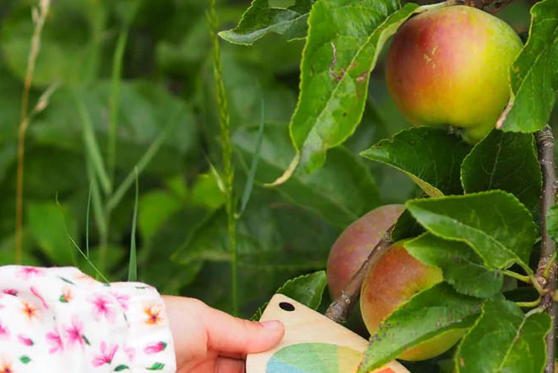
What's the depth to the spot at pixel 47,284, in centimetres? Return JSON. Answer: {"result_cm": 76.6}
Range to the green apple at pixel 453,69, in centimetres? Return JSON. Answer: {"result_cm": 66.5}
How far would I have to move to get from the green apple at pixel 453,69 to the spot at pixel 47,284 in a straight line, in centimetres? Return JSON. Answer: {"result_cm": 23.0}
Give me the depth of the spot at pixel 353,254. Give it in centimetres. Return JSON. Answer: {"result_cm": 73.7}
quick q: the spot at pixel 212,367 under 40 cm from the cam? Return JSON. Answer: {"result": false}
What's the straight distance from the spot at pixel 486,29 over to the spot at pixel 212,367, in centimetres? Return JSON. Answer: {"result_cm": 24.0}
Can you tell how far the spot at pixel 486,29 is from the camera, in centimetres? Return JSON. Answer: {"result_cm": 66.2}
